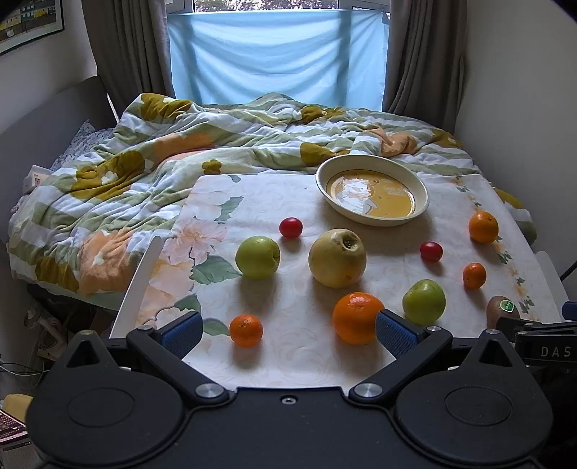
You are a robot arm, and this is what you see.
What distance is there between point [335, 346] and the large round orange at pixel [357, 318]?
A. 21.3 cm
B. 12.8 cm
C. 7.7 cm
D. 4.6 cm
D. 4.6 cm
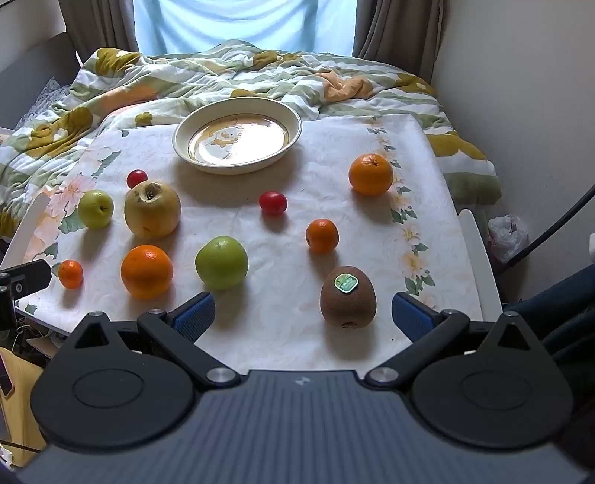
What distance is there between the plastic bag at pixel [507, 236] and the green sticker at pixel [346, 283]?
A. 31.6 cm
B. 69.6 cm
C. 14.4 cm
B. 69.6 cm
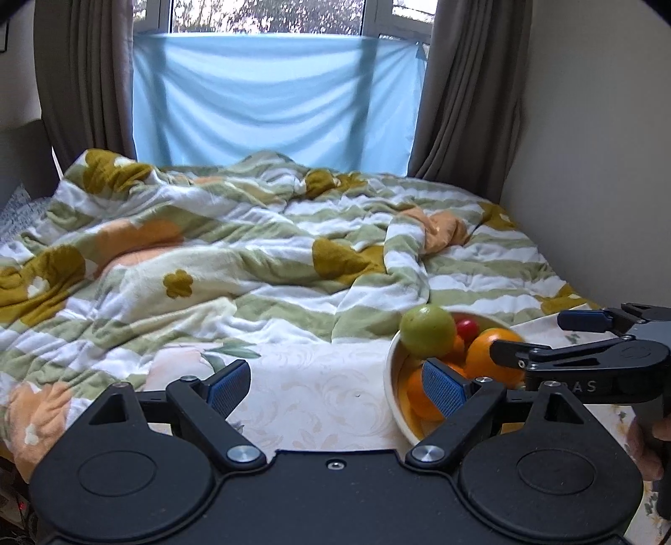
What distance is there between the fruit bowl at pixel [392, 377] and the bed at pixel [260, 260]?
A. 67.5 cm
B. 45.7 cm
B. 45.7 cm
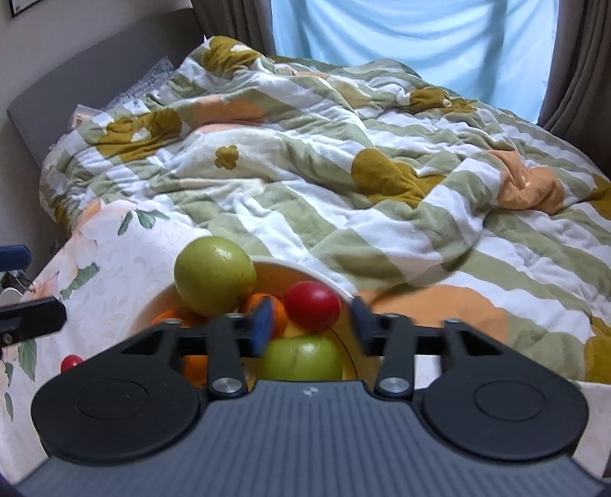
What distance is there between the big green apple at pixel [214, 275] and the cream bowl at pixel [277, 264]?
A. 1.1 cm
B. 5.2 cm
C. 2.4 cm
B. 5.2 cm
